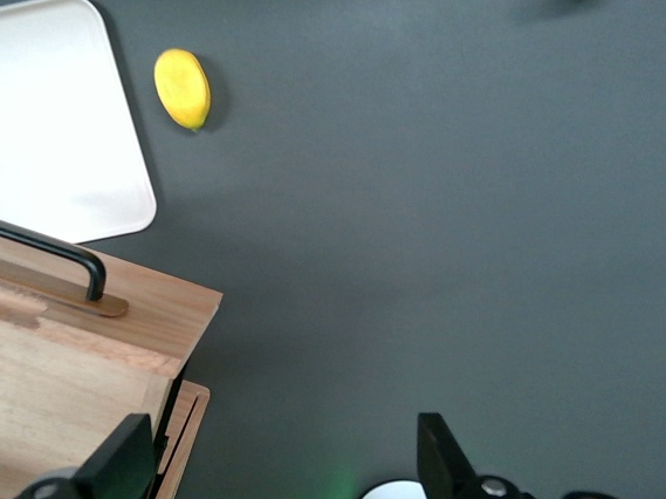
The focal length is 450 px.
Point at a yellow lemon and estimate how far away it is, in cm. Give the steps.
Pixel: (182, 84)
Opposite edges: (160, 100), (205, 78)
Size in pixels = √((205 - 160)² + (100 - 78)²) = 50 px
Real size ≈ 5.6 cm
Depth = focal length · real size / size in pixels = 450 · 5.6 / 50 = 50.4 cm
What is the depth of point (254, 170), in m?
0.553
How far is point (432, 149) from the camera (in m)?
0.550
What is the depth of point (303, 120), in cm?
53.7
